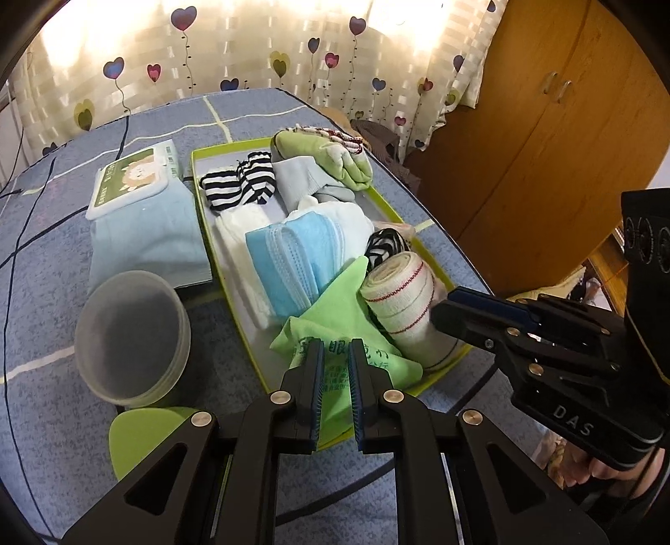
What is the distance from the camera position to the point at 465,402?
0.168 m

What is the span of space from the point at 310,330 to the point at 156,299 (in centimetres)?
8.1

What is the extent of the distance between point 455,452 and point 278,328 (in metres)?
0.118

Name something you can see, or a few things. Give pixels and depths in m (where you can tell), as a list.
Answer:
- green tray (201, 217)
- green cloth (347, 319): 0.137 m

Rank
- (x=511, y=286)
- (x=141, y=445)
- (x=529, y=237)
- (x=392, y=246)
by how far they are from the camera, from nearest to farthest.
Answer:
(x=141, y=445) < (x=392, y=246) < (x=529, y=237) < (x=511, y=286)

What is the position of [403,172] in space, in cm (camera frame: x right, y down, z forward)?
(21.4, -32.8, 70.9)

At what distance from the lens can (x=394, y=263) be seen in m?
0.151

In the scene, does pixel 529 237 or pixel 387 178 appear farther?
pixel 529 237

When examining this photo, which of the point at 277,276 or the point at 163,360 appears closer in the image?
the point at 163,360

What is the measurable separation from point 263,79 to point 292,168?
1.680ft

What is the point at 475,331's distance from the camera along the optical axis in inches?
4.40

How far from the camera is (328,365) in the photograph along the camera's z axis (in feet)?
0.420

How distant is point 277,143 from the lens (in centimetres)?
24.5

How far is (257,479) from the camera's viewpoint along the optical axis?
0.150 ft

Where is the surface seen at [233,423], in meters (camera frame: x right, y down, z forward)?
(-0.032, 0.045, 0.069)

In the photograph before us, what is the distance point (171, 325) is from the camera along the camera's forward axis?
0.103 meters

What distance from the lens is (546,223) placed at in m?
0.617

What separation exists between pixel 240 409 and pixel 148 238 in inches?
4.67
